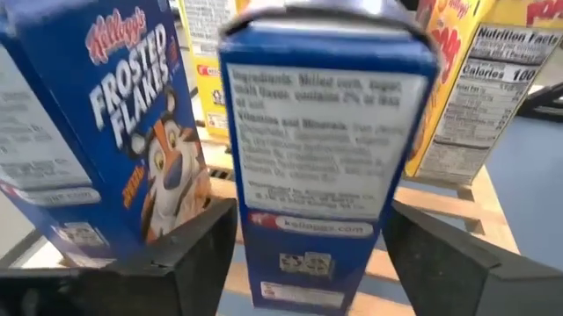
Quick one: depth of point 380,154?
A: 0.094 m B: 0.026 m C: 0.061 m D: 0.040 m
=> C
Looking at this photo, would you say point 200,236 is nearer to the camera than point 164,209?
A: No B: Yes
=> B
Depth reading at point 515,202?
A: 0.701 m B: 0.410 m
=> B
